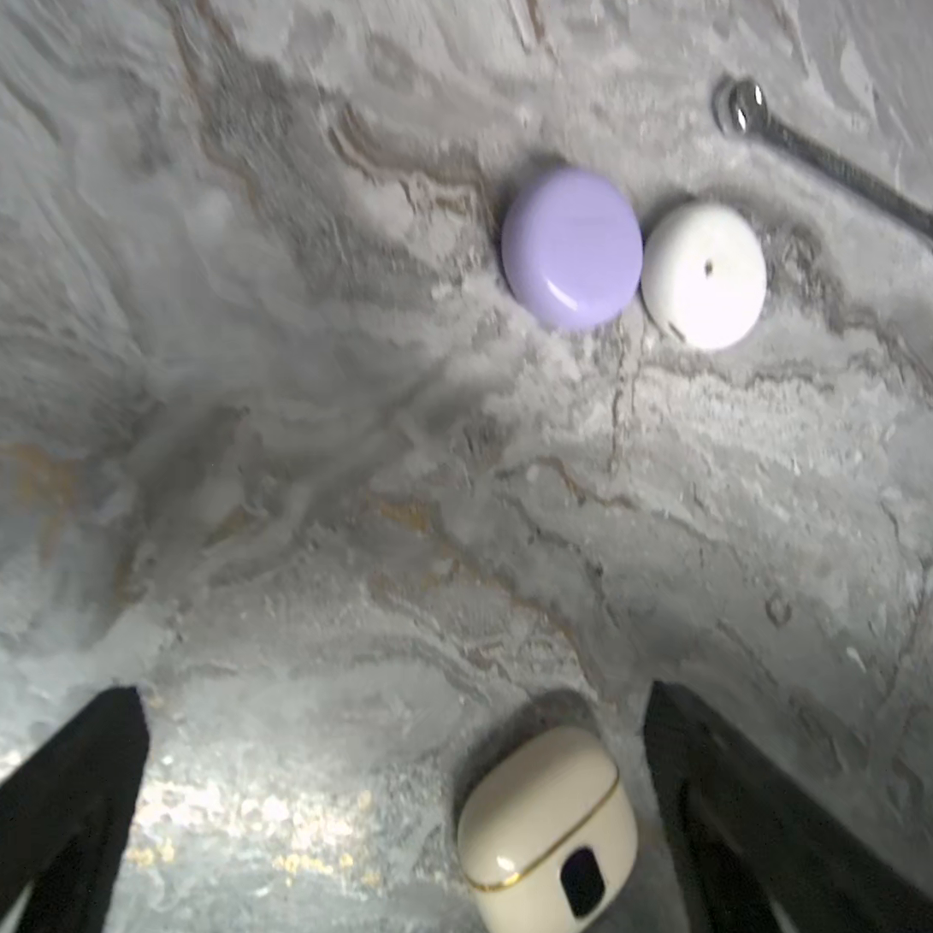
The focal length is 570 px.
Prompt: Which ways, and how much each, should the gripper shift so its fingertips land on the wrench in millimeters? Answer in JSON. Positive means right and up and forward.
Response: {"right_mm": 203, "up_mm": 55, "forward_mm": 210}

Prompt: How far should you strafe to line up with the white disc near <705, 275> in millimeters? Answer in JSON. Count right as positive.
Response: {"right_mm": 108}

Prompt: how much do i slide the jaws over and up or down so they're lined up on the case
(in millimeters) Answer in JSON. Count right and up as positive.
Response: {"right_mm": 43, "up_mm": -84}

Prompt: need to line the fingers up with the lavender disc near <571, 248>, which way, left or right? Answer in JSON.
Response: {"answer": "right"}

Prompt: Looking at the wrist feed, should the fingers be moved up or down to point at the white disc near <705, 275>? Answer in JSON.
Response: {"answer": "up"}

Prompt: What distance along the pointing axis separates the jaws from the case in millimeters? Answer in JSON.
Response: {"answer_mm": 32}

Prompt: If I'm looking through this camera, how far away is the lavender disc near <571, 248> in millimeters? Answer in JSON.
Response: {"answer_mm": 181}

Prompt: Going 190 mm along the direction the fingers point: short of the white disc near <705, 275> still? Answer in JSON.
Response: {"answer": false}

